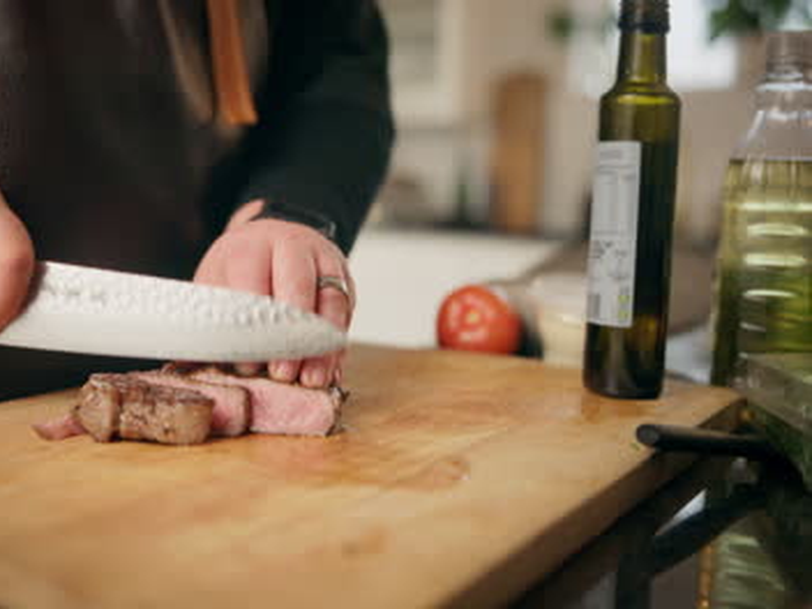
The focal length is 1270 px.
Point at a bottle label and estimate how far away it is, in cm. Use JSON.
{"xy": [614, 234], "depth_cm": 76.4}
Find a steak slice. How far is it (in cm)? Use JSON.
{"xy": [282, 404], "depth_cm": 70.2}
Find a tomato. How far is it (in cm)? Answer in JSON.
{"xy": [478, 321], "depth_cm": 97.3}
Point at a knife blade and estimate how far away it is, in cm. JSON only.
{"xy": [160, 319], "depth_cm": 68.7}
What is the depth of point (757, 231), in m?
0.79
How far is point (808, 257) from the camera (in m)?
0.77
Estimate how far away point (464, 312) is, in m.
0.98
